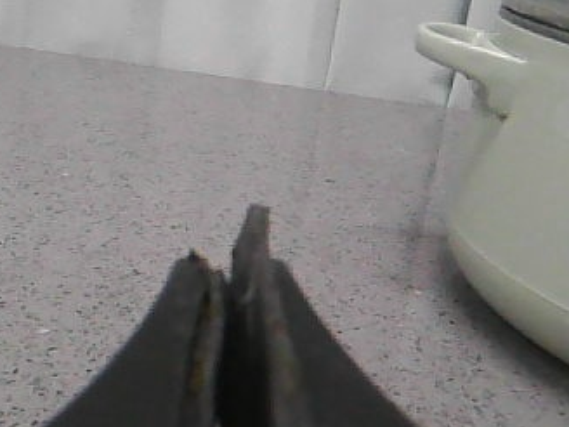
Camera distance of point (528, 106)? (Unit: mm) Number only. 342
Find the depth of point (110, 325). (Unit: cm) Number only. 33.9
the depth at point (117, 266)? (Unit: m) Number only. 0.388
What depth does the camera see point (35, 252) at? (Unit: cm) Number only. 38.8
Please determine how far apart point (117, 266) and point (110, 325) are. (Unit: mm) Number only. 53
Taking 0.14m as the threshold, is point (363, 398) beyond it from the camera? No.
